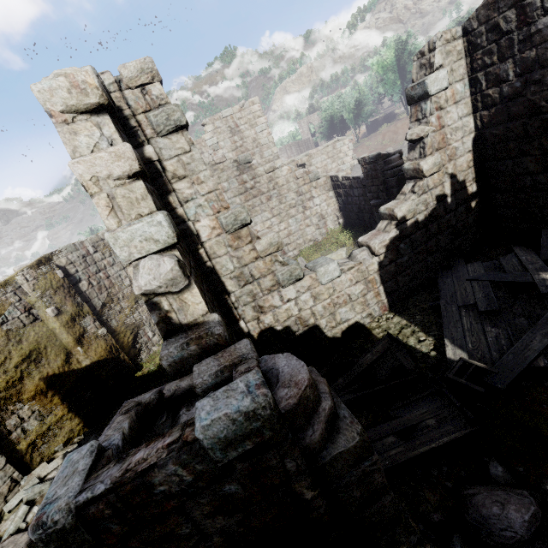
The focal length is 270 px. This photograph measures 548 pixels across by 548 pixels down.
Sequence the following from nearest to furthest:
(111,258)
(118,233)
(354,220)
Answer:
(118,233) < (111,258) < (354,220)

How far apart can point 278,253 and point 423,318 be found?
10.3 m

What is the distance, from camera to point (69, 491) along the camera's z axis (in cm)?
147

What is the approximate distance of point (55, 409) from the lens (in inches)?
381

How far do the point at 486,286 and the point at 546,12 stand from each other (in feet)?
19.4

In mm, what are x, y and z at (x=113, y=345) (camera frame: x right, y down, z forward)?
(-6995, 3115, 11938)

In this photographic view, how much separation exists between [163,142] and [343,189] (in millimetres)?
12148

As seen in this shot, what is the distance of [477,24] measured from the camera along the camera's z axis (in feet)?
22.3

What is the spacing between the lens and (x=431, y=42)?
712cm

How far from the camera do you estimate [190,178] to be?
19.9 feet

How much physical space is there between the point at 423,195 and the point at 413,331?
12.8 ft

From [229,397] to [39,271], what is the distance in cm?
1192

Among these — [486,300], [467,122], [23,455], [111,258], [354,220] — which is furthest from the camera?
[354,220]

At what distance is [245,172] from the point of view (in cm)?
1520

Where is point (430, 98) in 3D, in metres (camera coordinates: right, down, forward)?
(4.20, -4.73, 7.36)

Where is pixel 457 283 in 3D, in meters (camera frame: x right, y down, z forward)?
(5.20, 0.28, 7.76)

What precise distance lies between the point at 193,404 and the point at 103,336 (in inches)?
450

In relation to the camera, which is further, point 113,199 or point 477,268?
point 477,268

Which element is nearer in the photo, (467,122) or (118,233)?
(118,233)

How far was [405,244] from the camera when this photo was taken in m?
8.11

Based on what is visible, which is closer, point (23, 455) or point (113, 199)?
point (113, 199)

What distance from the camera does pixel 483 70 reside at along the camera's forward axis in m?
7.14

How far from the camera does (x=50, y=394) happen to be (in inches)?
376
